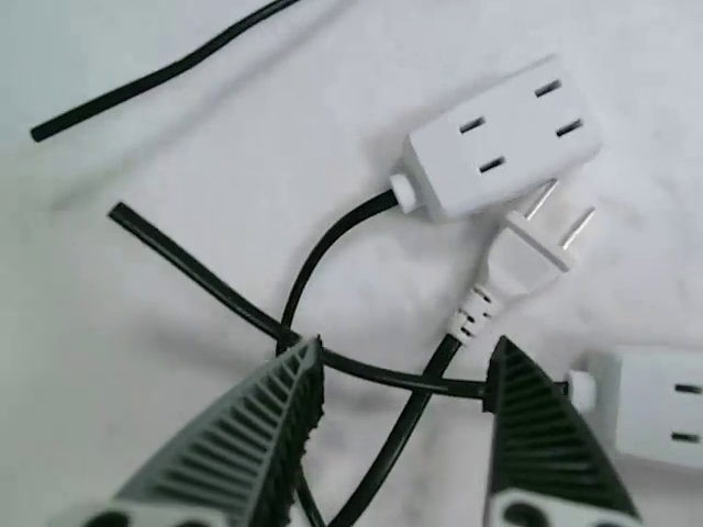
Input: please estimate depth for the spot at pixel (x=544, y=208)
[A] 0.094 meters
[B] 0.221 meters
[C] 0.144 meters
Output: [C] 0.144 meters
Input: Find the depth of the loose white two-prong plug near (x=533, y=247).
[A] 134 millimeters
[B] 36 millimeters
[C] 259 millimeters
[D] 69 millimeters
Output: [A] 134 millimeters
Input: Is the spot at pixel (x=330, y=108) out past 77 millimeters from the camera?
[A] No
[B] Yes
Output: [B] Yes
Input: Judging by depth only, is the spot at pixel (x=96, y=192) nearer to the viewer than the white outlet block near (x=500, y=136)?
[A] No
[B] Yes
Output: [A] No
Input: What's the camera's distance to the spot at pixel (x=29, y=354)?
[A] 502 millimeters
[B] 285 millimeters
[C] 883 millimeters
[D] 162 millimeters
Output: [D] 162 millimeters
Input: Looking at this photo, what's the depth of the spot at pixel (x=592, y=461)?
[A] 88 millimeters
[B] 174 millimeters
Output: [A] 88 millimeters
